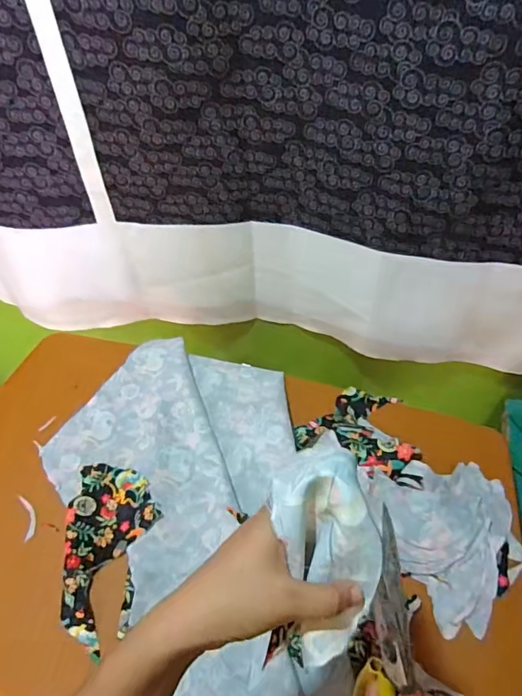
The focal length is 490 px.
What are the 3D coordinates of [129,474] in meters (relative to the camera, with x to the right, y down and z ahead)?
(-0.174, 0.168, 0.645)

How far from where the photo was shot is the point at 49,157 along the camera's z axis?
26.93 inches

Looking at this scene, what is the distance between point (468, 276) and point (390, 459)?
29.8cm

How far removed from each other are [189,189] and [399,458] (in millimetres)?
482

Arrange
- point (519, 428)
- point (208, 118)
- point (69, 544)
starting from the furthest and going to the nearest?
point (519, 428) > point (208, 118) > point (69, 544)

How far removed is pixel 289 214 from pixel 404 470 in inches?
15.93

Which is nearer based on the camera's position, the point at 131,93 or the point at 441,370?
the point at 131,93

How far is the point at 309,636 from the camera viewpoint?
0.929ft

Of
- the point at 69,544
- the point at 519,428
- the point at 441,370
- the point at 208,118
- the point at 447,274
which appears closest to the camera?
the point at 69,544

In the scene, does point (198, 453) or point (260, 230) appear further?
point (260, 230)

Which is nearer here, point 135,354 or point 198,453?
point 198,453

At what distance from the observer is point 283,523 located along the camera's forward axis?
11.52 inches

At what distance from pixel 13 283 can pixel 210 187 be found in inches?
18.54

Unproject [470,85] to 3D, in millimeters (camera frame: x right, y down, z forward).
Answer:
(227, -285, 527)

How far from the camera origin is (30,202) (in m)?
0.731

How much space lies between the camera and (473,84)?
0.526m

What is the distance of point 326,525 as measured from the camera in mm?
299

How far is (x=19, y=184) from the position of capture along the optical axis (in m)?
0.705

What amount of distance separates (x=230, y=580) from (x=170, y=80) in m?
0.563

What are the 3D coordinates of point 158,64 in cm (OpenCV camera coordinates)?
(-12.3, -33.9, 58.0)

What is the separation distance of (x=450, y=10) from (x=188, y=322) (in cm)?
61.9

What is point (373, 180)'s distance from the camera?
64.4 cm

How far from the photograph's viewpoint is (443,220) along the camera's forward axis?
0.651 metres
